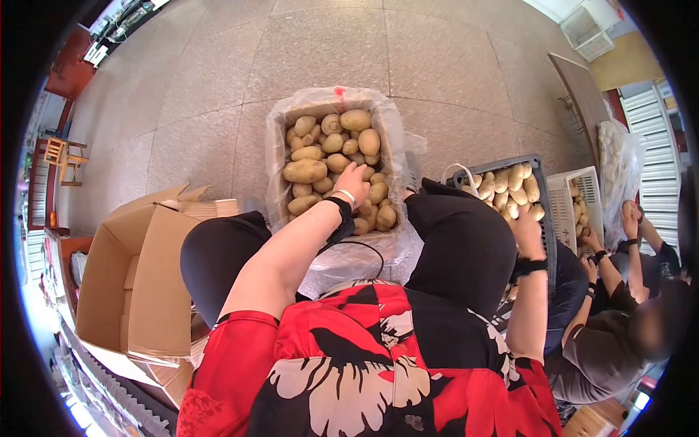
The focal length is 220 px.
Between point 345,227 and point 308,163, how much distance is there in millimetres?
219

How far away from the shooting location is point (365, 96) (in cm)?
55.4

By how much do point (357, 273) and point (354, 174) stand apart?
30.3cm

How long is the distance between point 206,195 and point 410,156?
0.80 meters

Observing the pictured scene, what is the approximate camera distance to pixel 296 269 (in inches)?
12.57

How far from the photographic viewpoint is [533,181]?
51.5cm

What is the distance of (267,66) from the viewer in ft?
2.41

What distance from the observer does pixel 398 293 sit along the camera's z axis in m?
0.28

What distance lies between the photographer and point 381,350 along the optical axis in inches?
7.52

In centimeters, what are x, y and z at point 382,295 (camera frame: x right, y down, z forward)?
(3.6, 9.2, 27.4)

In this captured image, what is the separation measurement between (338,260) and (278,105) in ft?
1.59

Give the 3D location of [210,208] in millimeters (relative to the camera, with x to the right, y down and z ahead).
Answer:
(-430, -43, 569)

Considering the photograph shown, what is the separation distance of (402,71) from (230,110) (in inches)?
28.67

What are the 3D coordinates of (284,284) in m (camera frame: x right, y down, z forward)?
(-0.096, 0.084, 0.290)

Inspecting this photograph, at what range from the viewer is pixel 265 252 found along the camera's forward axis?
0.29 metres

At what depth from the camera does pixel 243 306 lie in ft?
0.71

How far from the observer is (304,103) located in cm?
55.0

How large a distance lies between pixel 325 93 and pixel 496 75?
0.87 m
